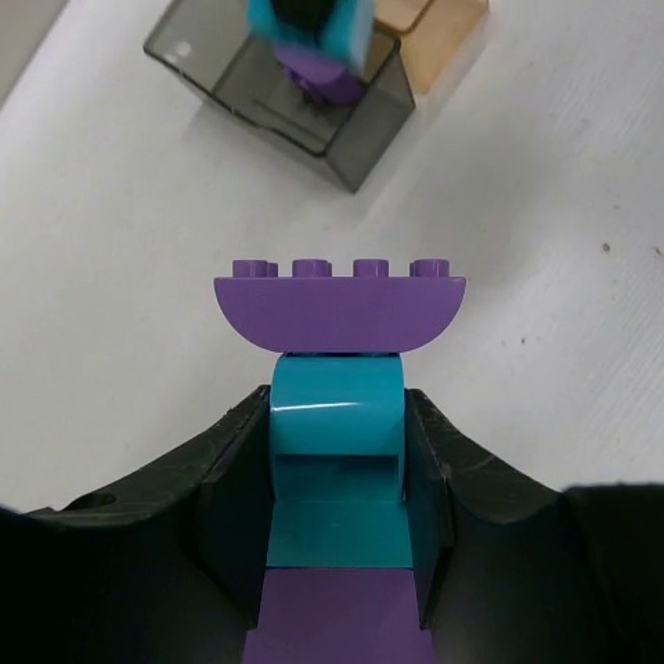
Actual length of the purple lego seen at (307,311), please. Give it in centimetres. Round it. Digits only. 6
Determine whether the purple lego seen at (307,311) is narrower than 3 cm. yes
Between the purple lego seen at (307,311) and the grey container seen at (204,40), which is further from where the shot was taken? grey container
